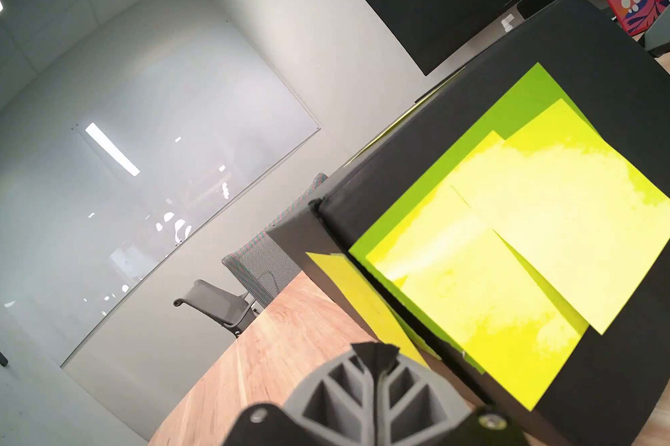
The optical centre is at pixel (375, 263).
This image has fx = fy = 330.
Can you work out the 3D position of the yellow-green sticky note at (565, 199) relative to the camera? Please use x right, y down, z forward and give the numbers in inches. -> (2.9, -1.0, 4.8)
